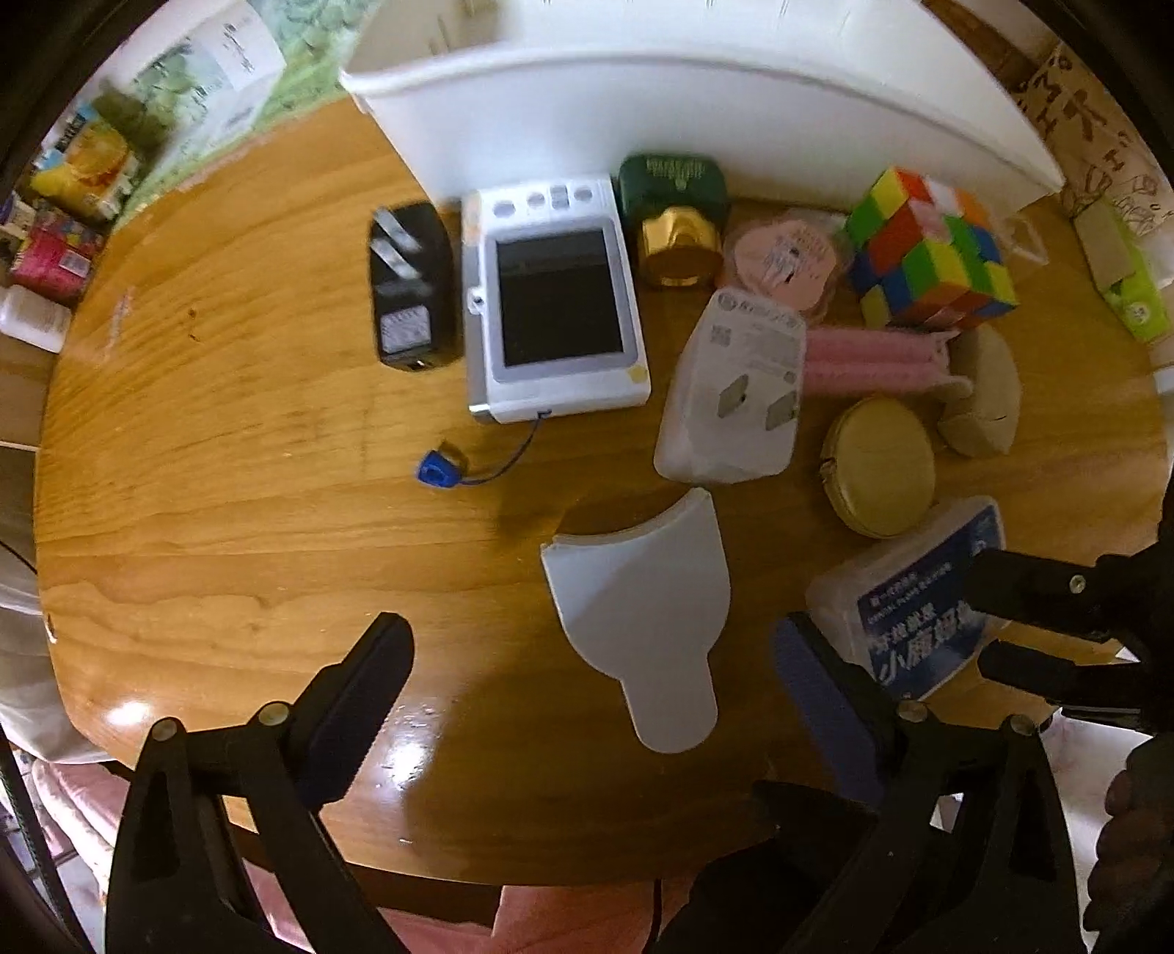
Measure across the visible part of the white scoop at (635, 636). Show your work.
True size ≈ 4.8 cm
Endpoints: (579, 654), (728, 607)
Size in the image = √((728 - 579)² + (654 - 607)²) = 156 px
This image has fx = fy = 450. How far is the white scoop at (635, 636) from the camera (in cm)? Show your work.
Depth = focal length × true size / size in the image = 450 × 4.8 / 156 = 13.8 cm
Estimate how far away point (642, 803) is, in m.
0.148
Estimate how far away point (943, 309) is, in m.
0.121
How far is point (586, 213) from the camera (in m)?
0.134
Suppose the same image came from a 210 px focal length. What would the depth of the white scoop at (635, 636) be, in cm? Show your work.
Depth = focal length × true size / size in the image = 210 × 4.8 / 156 = 6.5 cm
